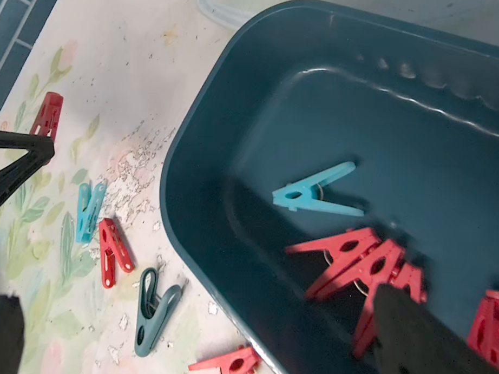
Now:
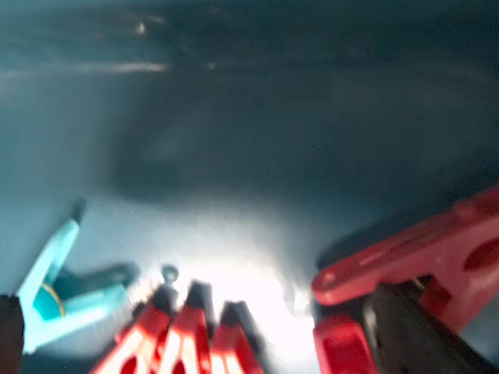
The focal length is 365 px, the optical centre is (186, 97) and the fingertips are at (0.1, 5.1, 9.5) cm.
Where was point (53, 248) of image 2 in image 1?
[333, 170]
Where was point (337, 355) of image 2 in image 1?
out of view
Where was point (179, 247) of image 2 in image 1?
[406, 211]
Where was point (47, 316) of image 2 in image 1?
[314, 197]
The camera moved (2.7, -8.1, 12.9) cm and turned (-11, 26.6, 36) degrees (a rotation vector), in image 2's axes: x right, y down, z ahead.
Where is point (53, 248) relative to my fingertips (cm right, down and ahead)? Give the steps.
Same point in image 1: (333, 170)
Lens distortion: small
Corrected for the turn = (333, 170) rotated by (11, -26.6, -36) degrees = (158, 57)
Disparity in y = 57 - 248 = -191 px
Pixels from centre = 57 - 97 = -40 px
Depth = (focal length × move down - pixels from centre × move ahead) / disparity = (365 × (-8.1) - (-40) × 12.9) / (-191) = (-2956.5 - (-516)) / (-191) = -2440.5 / (-191) = 12.8 cm
Right of the camera ≈ -4.7 cm
Down from the camera ≈ 4.9 cm
From the fingertips = (right, down, depth) - fingertips = (-4.7, 4.9, 12.8) - (0.1, 5.1, 9.5) = (-4.8, -0.2, 3.3) cm
Between the fingers? no
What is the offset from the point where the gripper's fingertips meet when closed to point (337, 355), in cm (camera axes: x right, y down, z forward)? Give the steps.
Same point in image 1: out of view, so can't triangulate
Depth ≈ 10.2 cm
Right of the camera ≈ 4.2 cm
Down from the camera ≈ 6.7 cm
From the fingertips = (right, down, depth) - fingertips = (4.2, 6.7, 10.2) - (0.1, 5.1, 9.5) = (4.1, 1.6, 0.7) cm
Between the fingers? maybe
